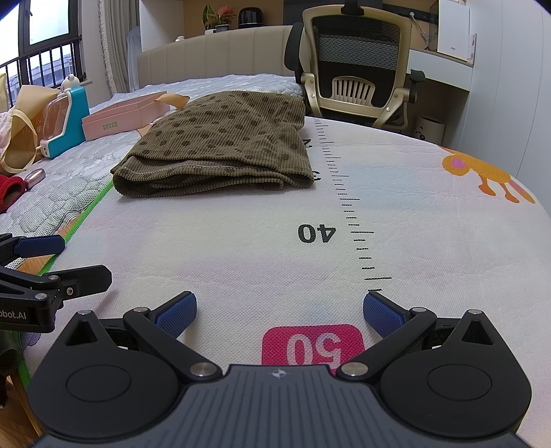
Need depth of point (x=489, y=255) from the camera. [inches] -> 7.0
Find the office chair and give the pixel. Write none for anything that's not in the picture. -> (x=358, y=65)
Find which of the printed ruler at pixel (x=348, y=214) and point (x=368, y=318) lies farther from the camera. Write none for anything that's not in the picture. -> printed ruler at pixel (x=348, y=214)
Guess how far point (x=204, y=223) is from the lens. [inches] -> 8.6
